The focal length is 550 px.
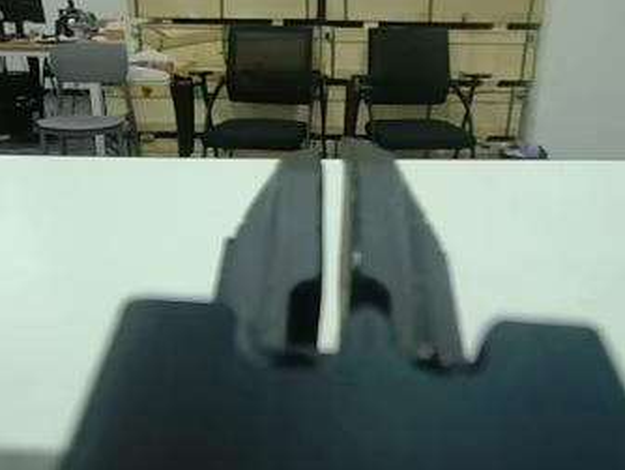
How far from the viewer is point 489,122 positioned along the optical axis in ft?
11.215

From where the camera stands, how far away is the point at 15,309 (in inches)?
13.58

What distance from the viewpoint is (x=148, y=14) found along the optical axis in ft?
9.673

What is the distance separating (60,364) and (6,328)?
5.7cm

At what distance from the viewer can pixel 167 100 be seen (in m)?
2.787

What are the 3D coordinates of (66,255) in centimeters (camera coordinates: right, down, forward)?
(-18.5, 1.5, 42.1)

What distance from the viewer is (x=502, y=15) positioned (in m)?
3.188

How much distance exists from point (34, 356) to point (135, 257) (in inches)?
4.99

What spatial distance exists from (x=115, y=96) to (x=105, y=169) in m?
2.357

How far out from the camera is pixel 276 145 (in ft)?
8.643

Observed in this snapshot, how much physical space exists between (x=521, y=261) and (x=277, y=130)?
234.3 cm

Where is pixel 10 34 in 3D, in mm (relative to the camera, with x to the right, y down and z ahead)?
(-1811, -1203, 3306)

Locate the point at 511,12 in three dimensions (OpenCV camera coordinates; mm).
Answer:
(1182, -1323, 3180)

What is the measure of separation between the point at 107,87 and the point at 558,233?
2708mm

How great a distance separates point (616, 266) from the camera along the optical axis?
401 millimetres

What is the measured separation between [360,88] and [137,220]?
8.032ft

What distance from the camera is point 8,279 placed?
1.255 feet

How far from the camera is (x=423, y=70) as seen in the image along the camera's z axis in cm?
275.8
